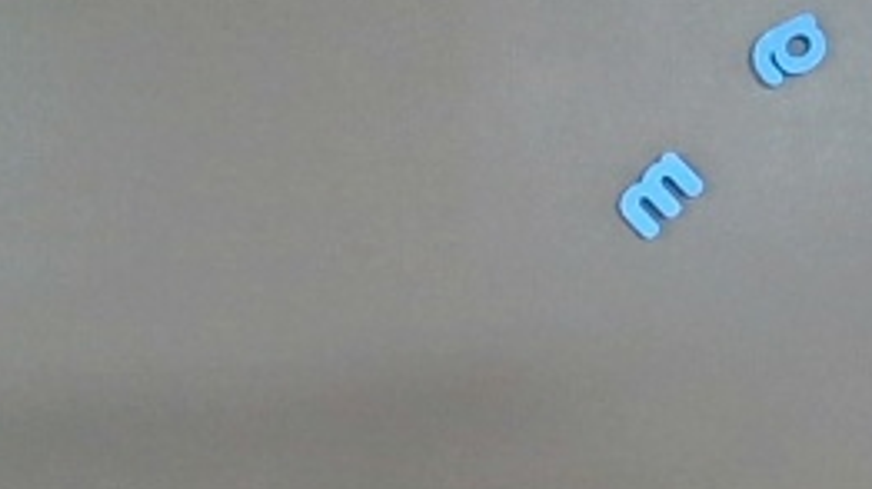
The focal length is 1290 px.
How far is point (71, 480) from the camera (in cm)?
61.1
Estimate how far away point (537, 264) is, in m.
0.595
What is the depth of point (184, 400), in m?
0.606
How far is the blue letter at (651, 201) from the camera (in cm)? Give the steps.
True span: about 3.6 cm
Endpoints: (630, 222), (688, 167)
Span in pixels = sqrt((688 - 630)^2 + (222 - 167)^2) = 80 px
Distance = focal length * true span / span in pixels = 1290 * 3.6 / 80 = 58.0 cm
